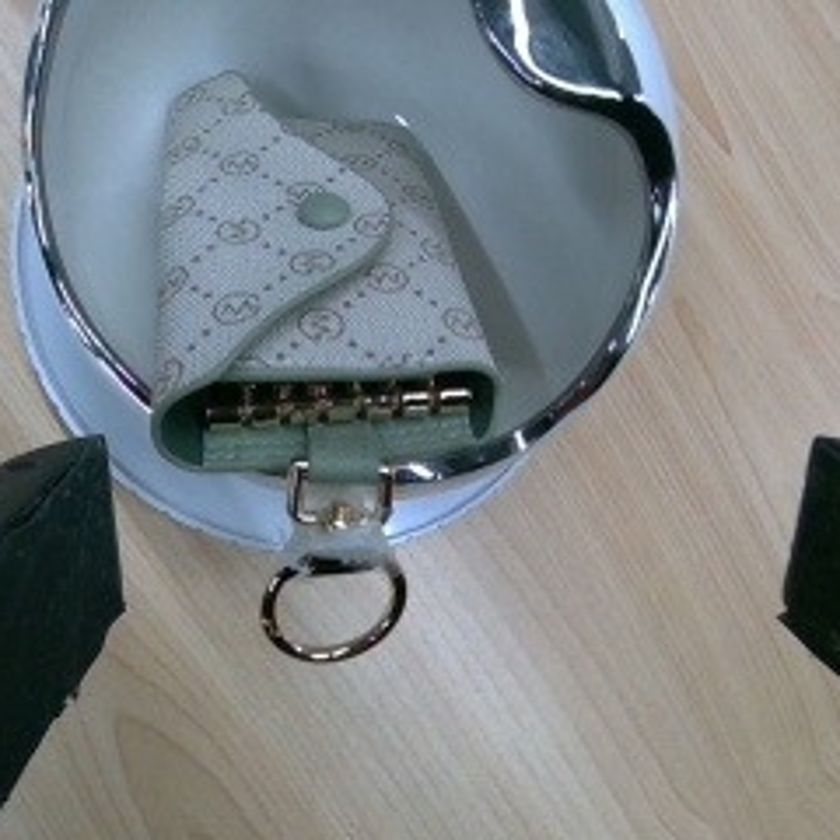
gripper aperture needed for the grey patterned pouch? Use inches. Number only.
2.2

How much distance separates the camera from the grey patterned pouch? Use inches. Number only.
5.4

